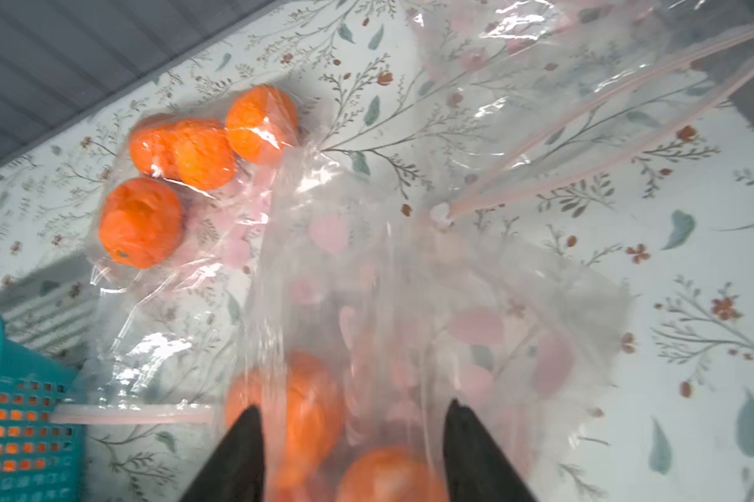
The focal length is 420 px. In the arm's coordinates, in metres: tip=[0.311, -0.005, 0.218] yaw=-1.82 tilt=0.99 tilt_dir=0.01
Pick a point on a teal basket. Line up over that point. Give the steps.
Teal basket: pixel (21, 486)
Where the gripper would land: (478, 429)
Offset right in the picture ≈ -0.324 m
Offset up in the picture ≈ -0.040 m
Picture right, in the arm's axes = (cos(yaw), sin(yaw)) = (cos(-1.82), sin(-1.82)) = (-0.247, -0.969)
Picture up, in the arm's axes = (-sin(yaw), cos(yaw)) = (0.969, -0.247)
Move = offset right · picture right + offset up · picture up = -0.324 · (-0.247, -0.969) + (-0.040) · (0.969, -0.247) = (0.041, 0.324) m
New position = tip + move = (0.311, -0.005) + (0.041, 0.324) = (0.352, 0.319) m
Length of the move = √(0.041² + 0.324²) = 0.327 m
Lined up already (within 0.02 m)? 0.327 ≥ 0.02, so no
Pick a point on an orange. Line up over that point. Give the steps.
Orange: pixel (141, 230)
Where the gripper would land: (478, 429)
Offset right in the picture ≈ -0.269 m
Offset up in the picture ≈ 0.142 m
Picture right, in the arm's axes = (cos(yaw), sin(yaw)) = (cos(-1.82), sin(-1.82)) = (-0.247, -0.969)
Picture up, in the arm's axes = (-sin(yaw), cos(yaw)) = (0.969, -0.247)
Move = offset right · picture right + offset up · picture up = -0.269 · (-0.247, -0.969) + 0.142 · (0.969, -0.247) = (0.204, 0.226) m
New position = tip + move = (0.311, -0.005) + (0.204, 0.226) = (0.515, 0.221) m
Length of the move = √(0.204² + 0.226²) = 0.304 m
Lined up already (within 0.02 m)? 0.304 ≥ 0.02, so no
